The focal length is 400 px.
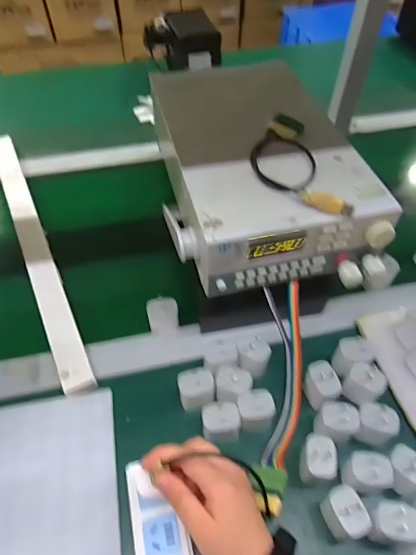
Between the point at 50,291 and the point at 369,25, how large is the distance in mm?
698

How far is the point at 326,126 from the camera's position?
505mm

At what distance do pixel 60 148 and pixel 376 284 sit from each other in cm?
88.8

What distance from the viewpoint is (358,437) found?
0.46 meters

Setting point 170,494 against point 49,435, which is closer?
point 170,494

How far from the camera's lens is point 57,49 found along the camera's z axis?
6.360ft

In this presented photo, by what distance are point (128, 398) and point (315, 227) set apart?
1.002 ft

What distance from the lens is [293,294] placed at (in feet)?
1.60

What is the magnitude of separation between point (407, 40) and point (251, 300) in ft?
3.48

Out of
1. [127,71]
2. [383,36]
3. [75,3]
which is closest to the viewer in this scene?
[127,71]

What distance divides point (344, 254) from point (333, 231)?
0.05 m

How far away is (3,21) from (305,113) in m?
1.91

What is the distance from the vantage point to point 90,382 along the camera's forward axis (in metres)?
0.51

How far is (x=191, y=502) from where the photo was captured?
345 mm

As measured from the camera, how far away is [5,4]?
5.818 ft

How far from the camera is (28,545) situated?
1.339 ft

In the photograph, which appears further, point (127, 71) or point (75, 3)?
point (75, 3)

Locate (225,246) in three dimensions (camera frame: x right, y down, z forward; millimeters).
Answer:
(18, -31, 405)

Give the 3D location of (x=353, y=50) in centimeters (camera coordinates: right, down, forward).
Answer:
(26.6, -41.4, 73.9)

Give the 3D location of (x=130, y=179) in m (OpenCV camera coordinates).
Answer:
(-0.142, -0.180, 0.741)

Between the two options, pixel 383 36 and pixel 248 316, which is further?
pixel 383 36

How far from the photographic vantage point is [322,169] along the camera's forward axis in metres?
0.46

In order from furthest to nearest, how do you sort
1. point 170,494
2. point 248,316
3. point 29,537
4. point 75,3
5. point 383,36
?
point 75,3, point 383,36, point 248,316, point 29,537, point 170,494
